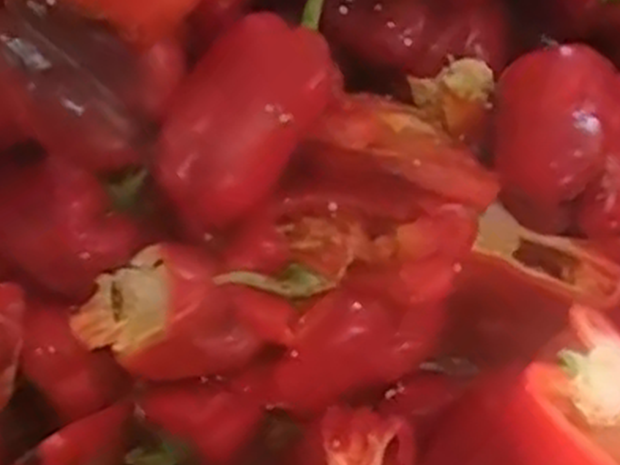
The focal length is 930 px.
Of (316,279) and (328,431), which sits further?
(328,431)

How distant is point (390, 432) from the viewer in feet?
1.724

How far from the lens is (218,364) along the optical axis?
0.532m

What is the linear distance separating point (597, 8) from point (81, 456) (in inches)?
16.09

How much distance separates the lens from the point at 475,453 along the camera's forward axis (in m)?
0.473

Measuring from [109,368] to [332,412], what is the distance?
136 millimetres

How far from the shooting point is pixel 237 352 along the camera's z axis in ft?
1.719

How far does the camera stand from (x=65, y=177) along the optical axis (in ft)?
1.714

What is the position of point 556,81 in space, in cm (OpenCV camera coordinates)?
(13.1, -8.1, 49.8)

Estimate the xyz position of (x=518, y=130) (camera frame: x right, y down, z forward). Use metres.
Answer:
(0.113, -0.056, 0.505)

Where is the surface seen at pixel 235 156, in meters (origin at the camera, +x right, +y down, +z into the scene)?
(-0.037, -0.038, 0.466)

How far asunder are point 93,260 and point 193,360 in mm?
80

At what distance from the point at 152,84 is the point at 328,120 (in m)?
0.105

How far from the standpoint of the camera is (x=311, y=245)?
0.482m

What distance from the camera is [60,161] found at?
0.524 m

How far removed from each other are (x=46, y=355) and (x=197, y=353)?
10.0cm

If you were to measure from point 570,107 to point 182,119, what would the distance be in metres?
0.198

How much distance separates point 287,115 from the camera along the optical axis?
477mm

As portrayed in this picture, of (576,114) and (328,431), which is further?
(328,431)

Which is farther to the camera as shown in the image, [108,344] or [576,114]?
[108,344]

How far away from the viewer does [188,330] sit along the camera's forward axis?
0.512 meters
